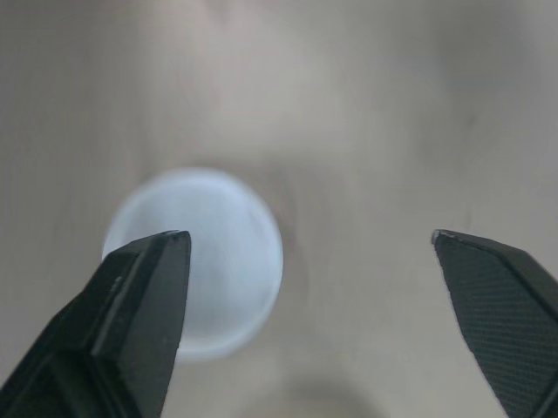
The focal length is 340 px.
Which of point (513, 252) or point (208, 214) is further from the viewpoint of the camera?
point (208, 214)

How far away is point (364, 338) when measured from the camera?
4.54 inches

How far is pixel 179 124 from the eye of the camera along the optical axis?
0.131 metres

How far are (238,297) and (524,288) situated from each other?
81 mm

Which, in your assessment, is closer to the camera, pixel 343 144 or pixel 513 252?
pixel 513 252

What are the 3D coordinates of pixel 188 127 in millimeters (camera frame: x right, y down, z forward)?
(-35, -32, 131)

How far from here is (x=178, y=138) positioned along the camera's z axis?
0.424 feet

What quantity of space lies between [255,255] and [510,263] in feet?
0.245

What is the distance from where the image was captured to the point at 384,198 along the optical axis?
0.127 meters

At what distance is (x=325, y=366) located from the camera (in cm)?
11.5

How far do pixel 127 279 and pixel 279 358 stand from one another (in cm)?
6.7

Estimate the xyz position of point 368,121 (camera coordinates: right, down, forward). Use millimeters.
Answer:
(34, -35, 133)

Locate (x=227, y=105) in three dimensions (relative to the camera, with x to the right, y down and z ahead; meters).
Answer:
(-0.021, -0.041, 0.133)

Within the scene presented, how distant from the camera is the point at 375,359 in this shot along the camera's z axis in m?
0.114

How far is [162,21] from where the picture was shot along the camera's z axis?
13.9 centimetres

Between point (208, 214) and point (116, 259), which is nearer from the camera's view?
point (116, 259)

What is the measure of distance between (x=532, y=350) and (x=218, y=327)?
85 mm

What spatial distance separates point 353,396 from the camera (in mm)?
113

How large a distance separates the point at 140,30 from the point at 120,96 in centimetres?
3.0

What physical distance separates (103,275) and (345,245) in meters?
0.081

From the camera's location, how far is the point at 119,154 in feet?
0.417
